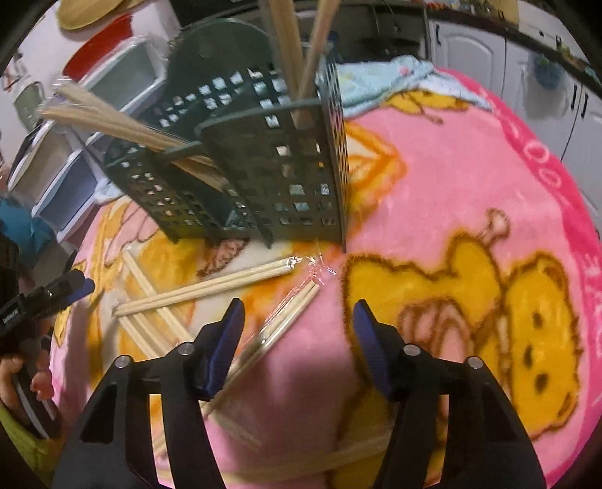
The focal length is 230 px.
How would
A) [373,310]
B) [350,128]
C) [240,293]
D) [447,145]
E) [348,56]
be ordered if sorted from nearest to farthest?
[373,310], [240,293], [447,145], [350,128], [348,56]

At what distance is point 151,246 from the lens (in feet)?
0.72

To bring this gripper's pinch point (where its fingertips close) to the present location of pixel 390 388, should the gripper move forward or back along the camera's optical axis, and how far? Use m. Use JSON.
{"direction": "back", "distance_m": 0.069}

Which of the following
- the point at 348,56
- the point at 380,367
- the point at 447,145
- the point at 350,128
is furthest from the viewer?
the point at 348,56

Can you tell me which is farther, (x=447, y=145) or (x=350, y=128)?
(x=350, y=128)

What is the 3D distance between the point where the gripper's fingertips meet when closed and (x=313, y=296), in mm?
19

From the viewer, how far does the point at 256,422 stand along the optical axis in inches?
4.34

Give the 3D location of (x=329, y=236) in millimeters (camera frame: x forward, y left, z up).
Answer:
(158, -21, 7)

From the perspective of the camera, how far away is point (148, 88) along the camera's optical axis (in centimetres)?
44.2

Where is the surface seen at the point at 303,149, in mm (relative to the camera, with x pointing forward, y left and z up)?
(98, -2, 44)

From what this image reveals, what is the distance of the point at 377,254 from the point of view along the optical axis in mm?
151

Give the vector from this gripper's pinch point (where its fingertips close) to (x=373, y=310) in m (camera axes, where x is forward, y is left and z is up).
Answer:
(0.003, -0.045, -0.003)

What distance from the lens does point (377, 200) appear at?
0.575 feet

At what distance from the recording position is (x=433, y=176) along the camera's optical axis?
17.4 cm

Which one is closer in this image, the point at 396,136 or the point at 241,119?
the point at 241,119

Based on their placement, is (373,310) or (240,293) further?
(240,293)

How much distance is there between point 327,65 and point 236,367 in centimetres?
18.1

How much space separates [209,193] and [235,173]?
46 mm

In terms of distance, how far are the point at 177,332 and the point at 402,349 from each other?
0.518ft

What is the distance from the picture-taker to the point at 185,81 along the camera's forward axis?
13.1 centimetres

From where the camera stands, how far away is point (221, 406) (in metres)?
0.12

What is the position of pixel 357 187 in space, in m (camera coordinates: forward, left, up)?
(0.188, -0.050, 0.050)

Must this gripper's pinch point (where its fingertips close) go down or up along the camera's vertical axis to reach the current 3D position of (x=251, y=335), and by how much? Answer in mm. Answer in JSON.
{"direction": "down", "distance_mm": 22}

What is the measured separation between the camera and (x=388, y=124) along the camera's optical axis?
231 millimetres

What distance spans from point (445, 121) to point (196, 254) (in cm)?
31.9

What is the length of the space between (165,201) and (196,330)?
10.3 cm

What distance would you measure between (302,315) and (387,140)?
0.638 ft
